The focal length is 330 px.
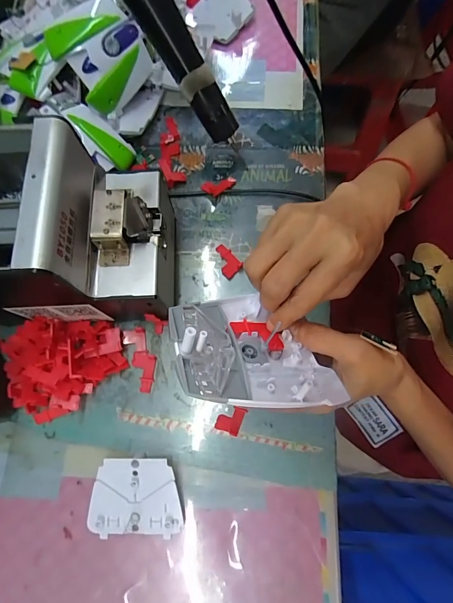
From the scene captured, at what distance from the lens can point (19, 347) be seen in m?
0.323

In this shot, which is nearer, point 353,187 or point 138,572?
point 353,187

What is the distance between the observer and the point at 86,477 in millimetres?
309

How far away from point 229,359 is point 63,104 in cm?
35.7

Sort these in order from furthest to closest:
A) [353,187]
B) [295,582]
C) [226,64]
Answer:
[226,64] → [295,582] → [353,187]

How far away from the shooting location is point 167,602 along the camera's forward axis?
279 millimetres

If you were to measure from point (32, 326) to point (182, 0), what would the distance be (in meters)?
0.478

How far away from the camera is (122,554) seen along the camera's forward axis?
0.946 feet

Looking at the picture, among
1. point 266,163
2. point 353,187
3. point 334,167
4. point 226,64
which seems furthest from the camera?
point 334,167

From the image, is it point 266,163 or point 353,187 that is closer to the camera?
point 353,187

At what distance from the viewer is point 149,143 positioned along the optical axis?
413 millimetres

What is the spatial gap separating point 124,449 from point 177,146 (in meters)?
0.346

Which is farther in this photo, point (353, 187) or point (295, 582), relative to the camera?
point (295, 582)

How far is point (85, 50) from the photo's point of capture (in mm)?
347

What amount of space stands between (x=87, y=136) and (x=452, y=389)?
436mm

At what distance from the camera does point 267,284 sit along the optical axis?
0.202m

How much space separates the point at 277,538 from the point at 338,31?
87.8 cm

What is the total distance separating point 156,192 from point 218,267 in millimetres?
104

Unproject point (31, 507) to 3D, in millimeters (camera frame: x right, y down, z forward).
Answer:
(-178, 188, 303)

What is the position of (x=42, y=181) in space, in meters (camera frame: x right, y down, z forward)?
(-0.128, -0.084, 0.232)

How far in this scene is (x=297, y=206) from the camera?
8.59 inches

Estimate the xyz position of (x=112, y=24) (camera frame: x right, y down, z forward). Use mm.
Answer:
(-118, -288, 344)

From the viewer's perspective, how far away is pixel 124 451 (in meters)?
0.311
